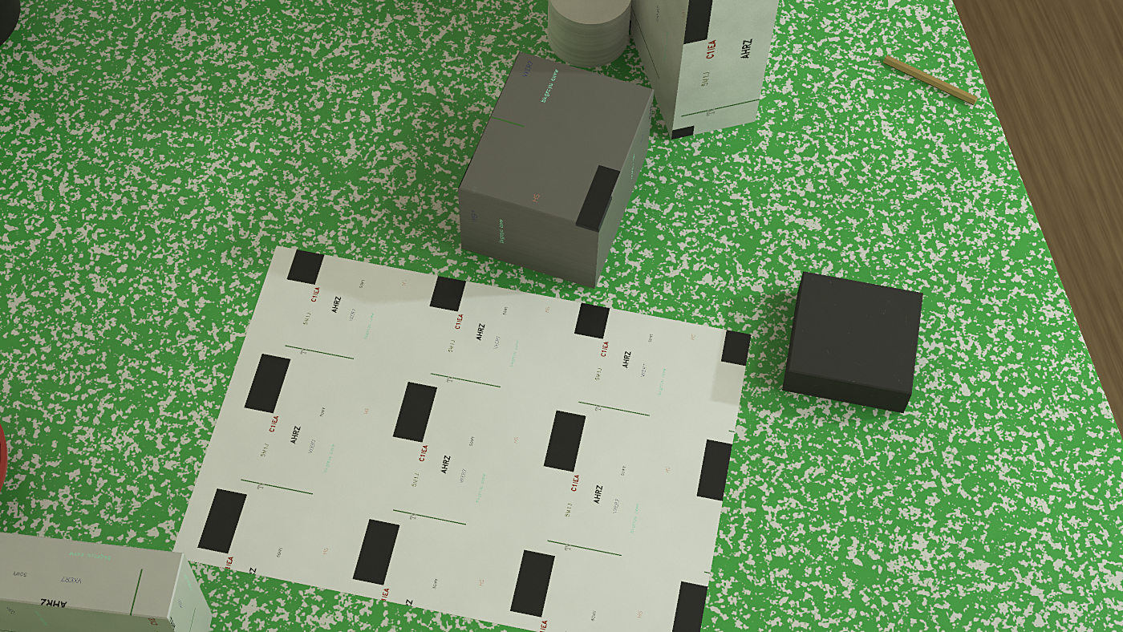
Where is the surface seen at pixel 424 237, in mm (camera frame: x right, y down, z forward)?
(-85, -49, 1069)

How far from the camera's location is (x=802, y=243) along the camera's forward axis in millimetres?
1072

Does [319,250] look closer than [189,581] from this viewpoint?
No

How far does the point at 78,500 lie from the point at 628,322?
1.105 feet

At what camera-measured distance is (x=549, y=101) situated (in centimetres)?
103.9

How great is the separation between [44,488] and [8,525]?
1.13 inches

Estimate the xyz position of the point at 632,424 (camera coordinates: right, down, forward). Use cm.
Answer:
(4.2, 6.4, 100.7)

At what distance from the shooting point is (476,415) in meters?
1.01

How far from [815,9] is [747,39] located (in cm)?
14.7

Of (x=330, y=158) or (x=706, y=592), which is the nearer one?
(x=706, y=592)

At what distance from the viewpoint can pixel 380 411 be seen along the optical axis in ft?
3.31

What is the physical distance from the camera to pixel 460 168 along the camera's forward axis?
1.09 m

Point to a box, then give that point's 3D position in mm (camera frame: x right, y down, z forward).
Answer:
(555, 169), at (-4, -86, 1014)

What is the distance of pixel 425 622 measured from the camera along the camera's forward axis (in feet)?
3.10

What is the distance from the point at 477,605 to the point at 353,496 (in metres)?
0.10

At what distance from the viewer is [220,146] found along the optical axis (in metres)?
1.10

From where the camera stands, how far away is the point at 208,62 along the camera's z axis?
3.719 feet

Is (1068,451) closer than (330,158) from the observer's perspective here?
Yes
